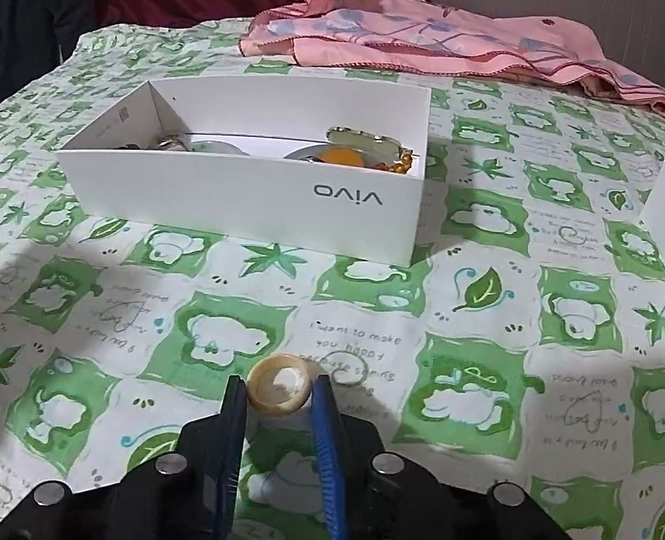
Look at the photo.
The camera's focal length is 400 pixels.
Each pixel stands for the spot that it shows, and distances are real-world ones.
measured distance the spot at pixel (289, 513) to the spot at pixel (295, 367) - 49 mm
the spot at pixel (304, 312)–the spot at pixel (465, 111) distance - 215 mm
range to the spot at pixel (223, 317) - 149 mm
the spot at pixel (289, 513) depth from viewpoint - 99 mm
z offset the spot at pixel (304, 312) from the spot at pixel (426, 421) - 31 mm
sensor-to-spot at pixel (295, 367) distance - 131 mm
